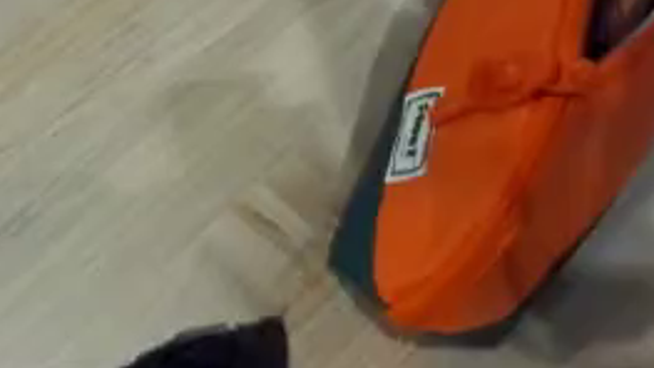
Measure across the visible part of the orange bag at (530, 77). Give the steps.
True size: about 9.5 cm
Endpoints: (432, 21), (650, 145)
Apparent size = sqrt((650 - 432)^2 + (145 - 21)^2) = 251 px
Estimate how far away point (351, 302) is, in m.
0.36
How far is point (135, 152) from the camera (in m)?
0.36
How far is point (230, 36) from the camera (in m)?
0.38
